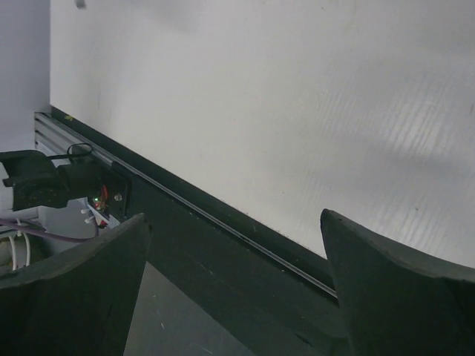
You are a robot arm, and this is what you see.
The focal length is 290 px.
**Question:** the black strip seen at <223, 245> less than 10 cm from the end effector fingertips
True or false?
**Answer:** false

